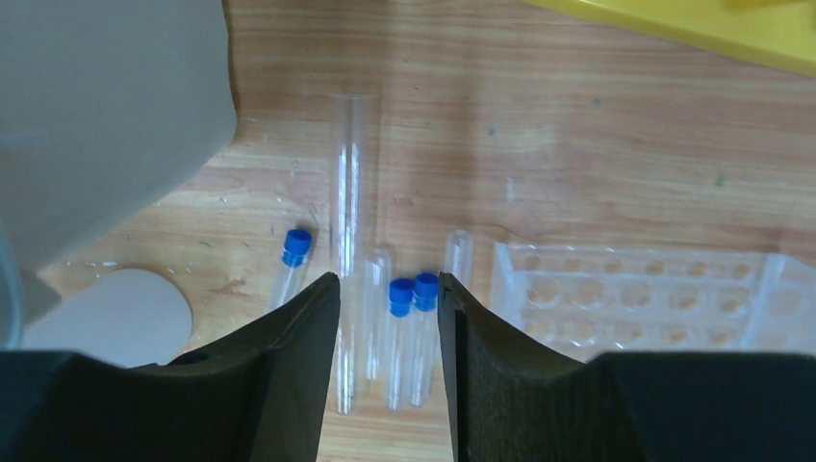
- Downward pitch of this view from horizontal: 67 degrees
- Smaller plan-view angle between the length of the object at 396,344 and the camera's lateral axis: 88 degrees
